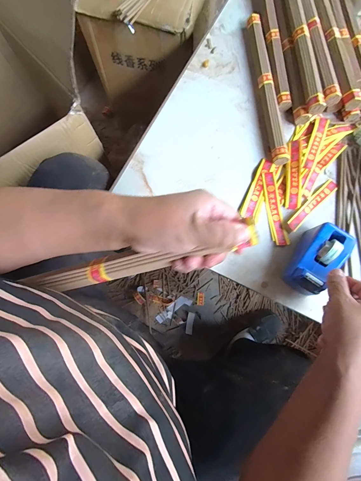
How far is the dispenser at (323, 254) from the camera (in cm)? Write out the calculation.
Endpoints: (338, 227), (296, 290)
Real span ≈ 11.2 cm
Apparent span = √((338 − 296)² + (290 − 227)²) = 76 px
Focal length ≈ 250 px
Depth = focal length × real span ÷ apparent span = 250 × 11.2 ÷ 76 = 36.8 cm
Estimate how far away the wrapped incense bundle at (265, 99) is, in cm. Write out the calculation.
Endpoints: (249, 16), (281, 165)
Real span ≈ 27.3 cm
Apparent span = √((281 − 249)² + (165 − 16)²) = 152 px
Depth = focal length × real span ÷ apparent span = 250 × 27.3 ÷ 152 = 44.9 cm
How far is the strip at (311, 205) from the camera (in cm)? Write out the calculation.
Endpoints: (334, 181), (287, 229)
Real span ≈ 11.2 cm
Apparent span = √((334 − 287)² + (229 − 181)²) = 67 px
Depth = focal length × real span ÷ apparent span = 250 × 11.2 ÷ 67 = 41.8 cm
